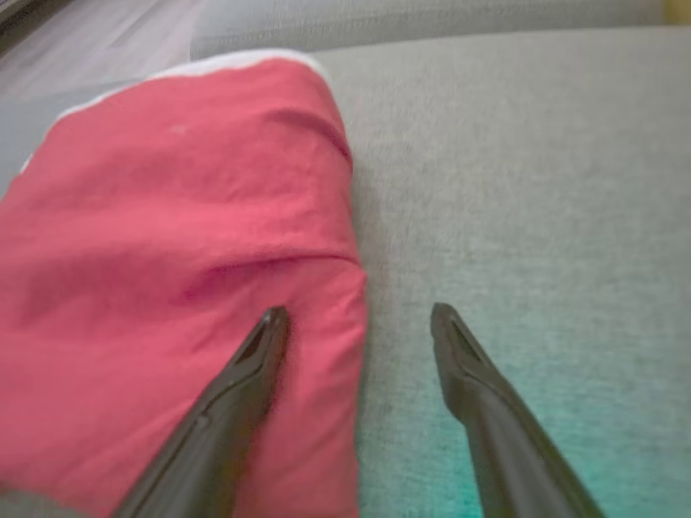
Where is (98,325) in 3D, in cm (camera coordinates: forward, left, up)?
(10.4, 7.3, -2.0)

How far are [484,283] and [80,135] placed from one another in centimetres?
15.6

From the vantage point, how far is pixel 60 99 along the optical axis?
33.0 centimetres

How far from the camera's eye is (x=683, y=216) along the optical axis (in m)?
0.13

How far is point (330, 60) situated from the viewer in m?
0.27

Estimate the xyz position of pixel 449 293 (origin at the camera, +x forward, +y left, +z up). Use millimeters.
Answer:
(128, -38, -13)

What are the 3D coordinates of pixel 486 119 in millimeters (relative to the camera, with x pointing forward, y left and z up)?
(188, -73, 72)

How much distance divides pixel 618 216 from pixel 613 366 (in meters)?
0.06

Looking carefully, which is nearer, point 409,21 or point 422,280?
point 422,280

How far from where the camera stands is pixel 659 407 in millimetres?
96

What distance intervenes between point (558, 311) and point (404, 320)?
52 millimetres

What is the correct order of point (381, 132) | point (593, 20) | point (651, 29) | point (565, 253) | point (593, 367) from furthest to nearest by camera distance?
point (593, 20), point (651, 29), point (381, 132), point (565, 253), point (593, 367)

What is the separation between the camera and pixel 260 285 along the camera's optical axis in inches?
3.95

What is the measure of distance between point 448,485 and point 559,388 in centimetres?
4.5

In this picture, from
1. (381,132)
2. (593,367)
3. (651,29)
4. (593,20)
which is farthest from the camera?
(593,20)

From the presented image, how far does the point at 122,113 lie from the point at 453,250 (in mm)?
133

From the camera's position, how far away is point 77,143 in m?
0.13

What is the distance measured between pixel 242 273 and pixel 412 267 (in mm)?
66

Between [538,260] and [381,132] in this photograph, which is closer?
[538,260]

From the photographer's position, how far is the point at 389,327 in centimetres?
12.4

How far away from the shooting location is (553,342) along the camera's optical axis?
112mm

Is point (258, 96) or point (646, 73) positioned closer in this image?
point (258, 96)

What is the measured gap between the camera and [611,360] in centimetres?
10.5
